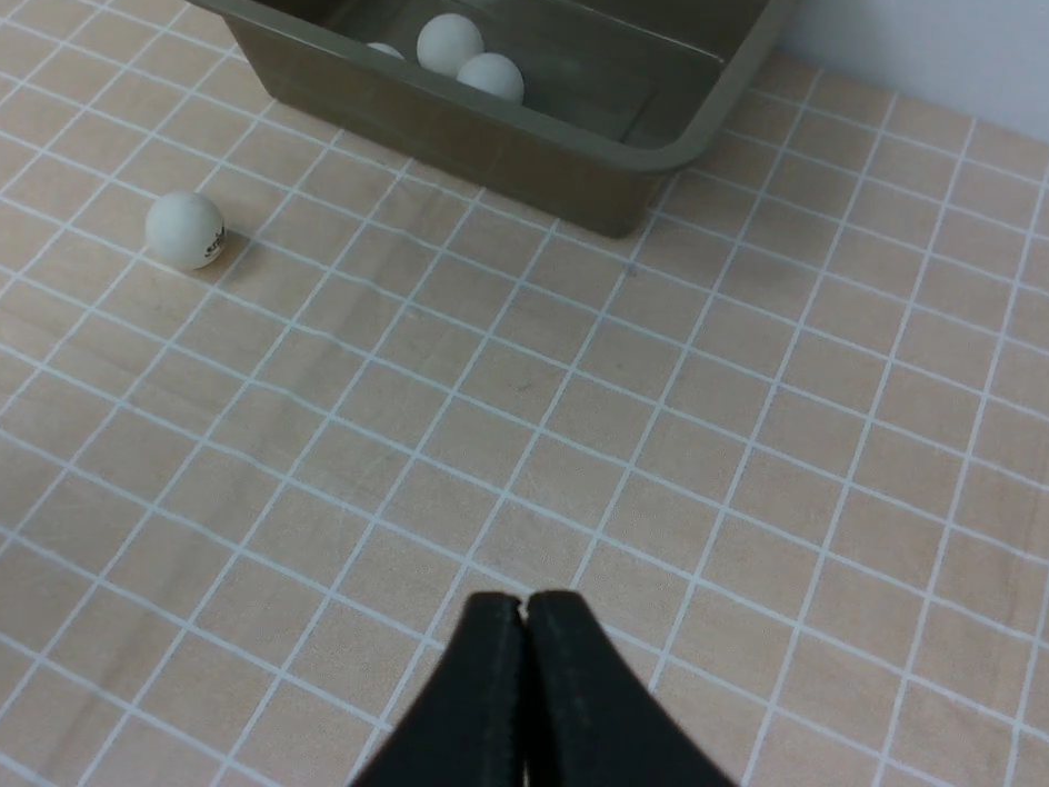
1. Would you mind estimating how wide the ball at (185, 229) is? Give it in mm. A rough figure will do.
40
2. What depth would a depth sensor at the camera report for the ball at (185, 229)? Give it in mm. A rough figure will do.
517
